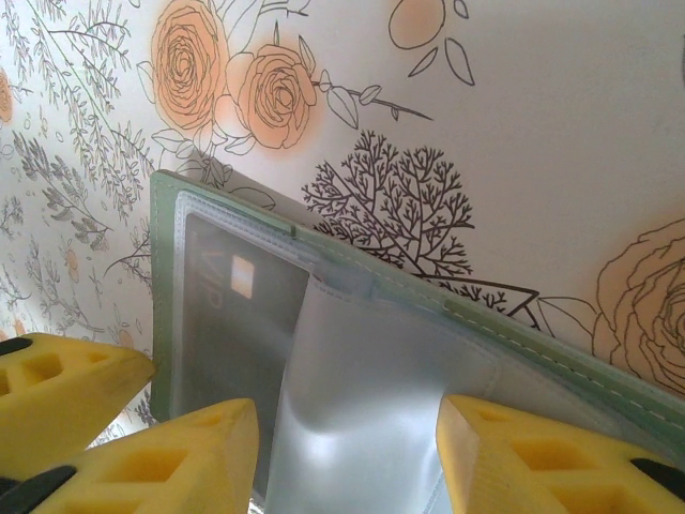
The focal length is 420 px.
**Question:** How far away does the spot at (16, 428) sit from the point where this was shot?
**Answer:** 12.4 cm

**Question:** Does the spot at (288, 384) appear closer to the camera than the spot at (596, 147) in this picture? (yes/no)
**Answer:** no

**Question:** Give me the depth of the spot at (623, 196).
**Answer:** 6.9 cm

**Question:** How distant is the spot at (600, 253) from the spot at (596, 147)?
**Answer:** 1.8 cm

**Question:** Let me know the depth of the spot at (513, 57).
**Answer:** 7.5 cm

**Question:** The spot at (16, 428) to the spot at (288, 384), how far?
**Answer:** 8.5 cm

